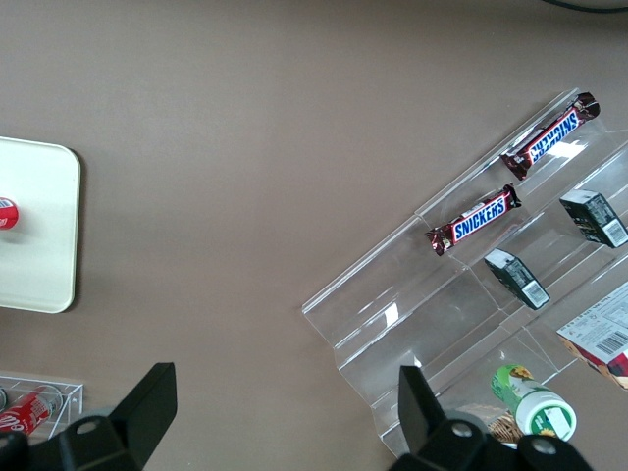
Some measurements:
Could you estimate how far the surface at (311, 132) is from the camera, in inches?
Answer:
Depth: 22.9 inches.
Distance of the surface at (365, 221) from the lens, in inches?
Answer:
23.6 inches, roughly.
What depth does the camera see the surface at (458, 189) at, in inches?
Answer:
It's 23.1 inches away.
please estimate depth for the surface at (401, 140)
[inches]
Answer:
About 23.0 inches from the camera.
How far away does the surface at (201, 361) sit from the point where this was shot, in inches?
Answer:
It's roughly 24.8 inches from the lens.
